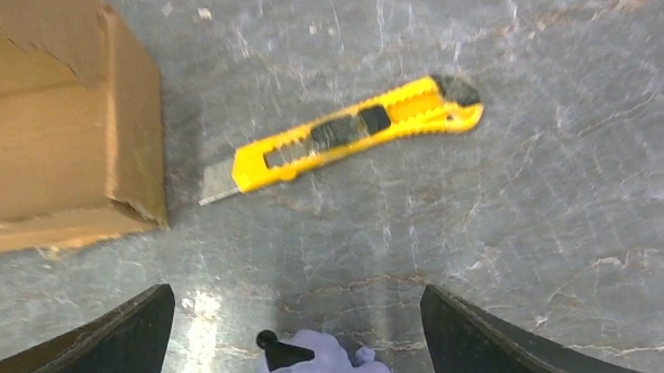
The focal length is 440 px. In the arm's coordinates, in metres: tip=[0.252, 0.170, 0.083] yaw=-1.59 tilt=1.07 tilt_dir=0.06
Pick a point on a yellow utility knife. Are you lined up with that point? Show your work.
Yellow utility knife: pixel (435, 103)
Where the gripper would land if it went straight down: (317, 304)
Error right in the picture ~ 0.061 m
Error up in the picture ~ 0.097 m
Picture right, in the arm's axes = (cos(yaw), sin(yaw)) = (cos(-1.59), sin(-1.59)) = (-0.019, -1.000)
Picture up, in the arm's axes = (-sin(yaw), cos(yaw)) = (1.000, -0.019)
Move = error right * picture right + error up * picture up = 0.061 * (-0.019, -1.000) + 0.097 * (1.000, -0.019) = (0.096, -0.063) m
New position = tip + move = (0.252, 0.170) + (0.096, -0.063) = (0.348, 0.107) m
Distance to move = sqrt(0.096**2 + (-0.063)**2) = 0.115 m
Lined up (within 0.02 m)? 0.115 >= 0.02, so no
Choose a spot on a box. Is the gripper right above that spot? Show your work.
Box: pixel (53, 123)
Where the gripper would land if it went straight down: (317, 304)
Error right in the picture ~ -0.151 m
Error up in the picture ~ 0.104 m
Picture right, in the arm's axes = (cos(yaw), sin(yaw)) = (cos(-1.59), sin(-1.59)) = (-0.019, -1.000)
Picture up, in the arm's axes = (-sin(yaw), cos(yaw)) = (1.000, -0.019)
Move = error right * picture right + error up * picture up = -0.151 * (-0.019, -1.000) + 0.104 * (1.000, -0.019) = (0.107, 0.149) m
New position = tip + move = (0.252, 0.170) + (0.107, 0.149) = (0.359, 0.319) m
Distance to move = sqrt(0.107**2 + 0.149**2) = 0.183 m
Lined up (within 0.02 m)? 0.183 >= 0.02, so no
